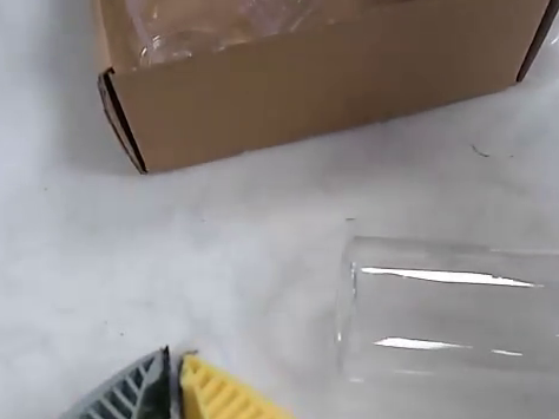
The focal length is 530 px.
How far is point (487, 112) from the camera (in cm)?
19.6
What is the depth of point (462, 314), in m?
0.170
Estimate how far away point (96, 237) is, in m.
0.211
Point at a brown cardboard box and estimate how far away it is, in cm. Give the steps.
Pixel: (398, 56)
Edges: (99, 84), (512, 84)
Size in pixels = 512 - 99 = 413 px
True size ≈ 15.5 cm
Distance = focal length * true size / size in pixels = 530 * 15.5 / 413 = 19.9 cm
